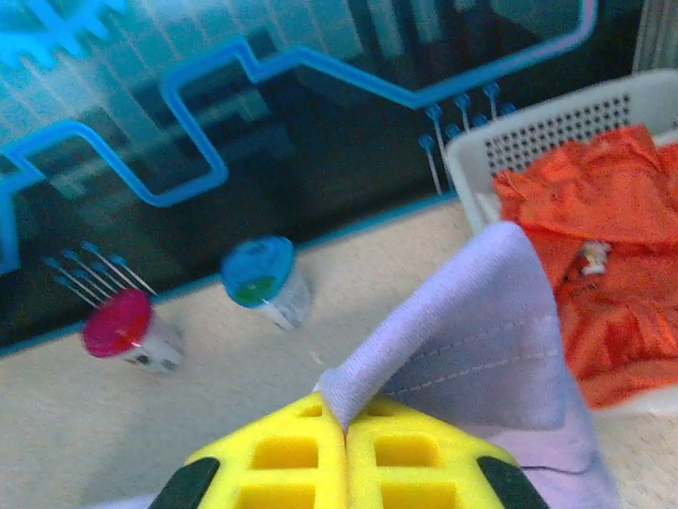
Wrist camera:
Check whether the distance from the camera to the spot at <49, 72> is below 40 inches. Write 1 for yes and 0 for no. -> 1
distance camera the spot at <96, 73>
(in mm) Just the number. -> 454
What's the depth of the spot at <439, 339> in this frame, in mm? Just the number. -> 96
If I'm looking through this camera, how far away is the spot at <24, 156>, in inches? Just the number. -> 20.2
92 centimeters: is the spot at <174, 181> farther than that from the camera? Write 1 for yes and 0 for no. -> 0
